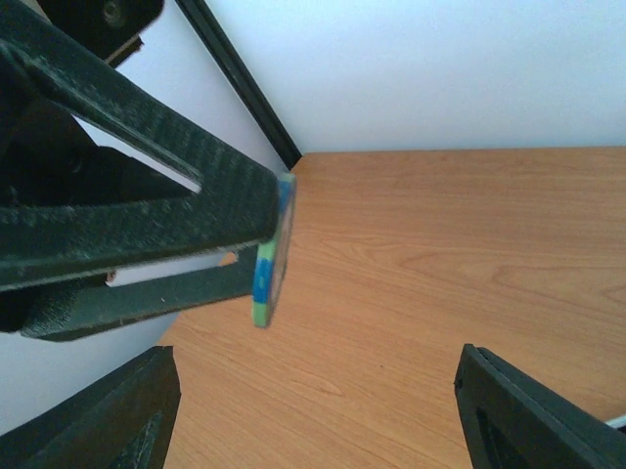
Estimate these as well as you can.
- Work out which of the surface at [502, 442] and the surface at [106, 52] is closer to the camera.
[A] the surface at [106, 52]
[B] the surface at [502, 442]
- B
- Check: the chip at [269, 259] nearer than 4 centimetres to camera?
[A] No
[B] Yes
- A
- How far is the chip at [269, 259] away from the surface at [566, 190]?
[A] 45.2 centimetres
[B] 26.1 centimetres
- A
- Estimate the distance from the camera to the surface at [566, 190].
[A] 63.9 centimetres
[B] 42.1 centimetres
[C] 97.1 centimetres
[D] 147.5 centimetres
- B
- Which one is more in the foreground, the surface at [177, 82] or the surface at [521, 199]?
[A] the surface at [177, 82]
[B] the surface at [521, 199]
- B
